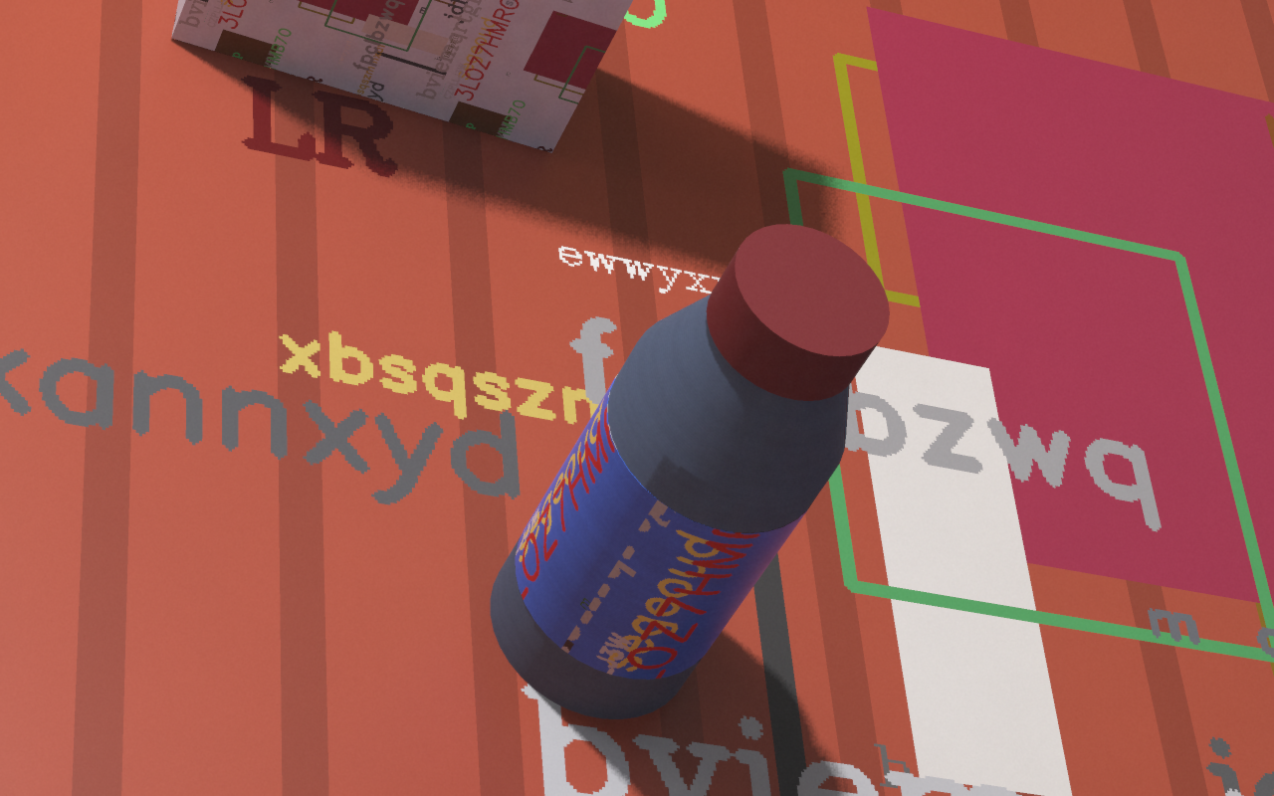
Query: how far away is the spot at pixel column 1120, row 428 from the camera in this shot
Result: Maybe 72.1cm.
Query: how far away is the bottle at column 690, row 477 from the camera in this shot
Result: Maybe 55.7cm.
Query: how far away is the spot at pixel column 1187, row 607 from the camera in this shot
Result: Maybe 69.3cm.
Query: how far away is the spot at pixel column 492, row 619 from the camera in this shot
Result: Maybe 61.6cm.
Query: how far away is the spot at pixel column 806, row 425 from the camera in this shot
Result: Maybe 55.3cm.
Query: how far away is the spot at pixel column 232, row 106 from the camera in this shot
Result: Maybe 67.7cm.
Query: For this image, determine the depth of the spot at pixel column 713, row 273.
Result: It's about 70.2cm away.
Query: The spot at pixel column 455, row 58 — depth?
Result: About 68.3cm from the camera.
